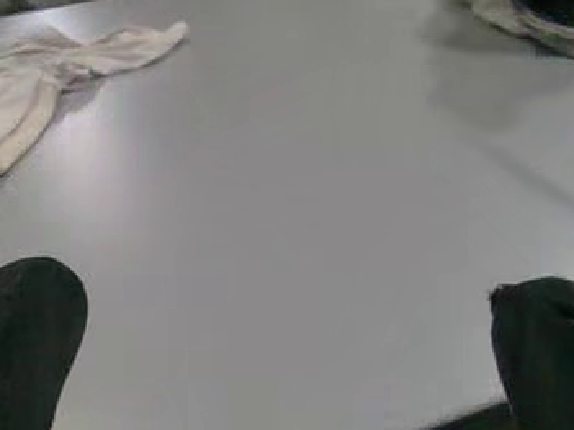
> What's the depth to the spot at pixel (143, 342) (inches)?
11.3 inches
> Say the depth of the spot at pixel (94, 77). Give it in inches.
22.3 inches
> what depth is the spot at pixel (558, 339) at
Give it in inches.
3.3 inches
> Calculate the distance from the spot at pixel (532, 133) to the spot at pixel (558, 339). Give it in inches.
14.8 inches
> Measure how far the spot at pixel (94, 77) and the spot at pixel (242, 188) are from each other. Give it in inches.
9.5 inches
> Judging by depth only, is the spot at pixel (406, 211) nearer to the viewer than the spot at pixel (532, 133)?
yes
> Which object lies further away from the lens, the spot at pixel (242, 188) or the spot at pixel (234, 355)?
the spot at pixel (242, 188)
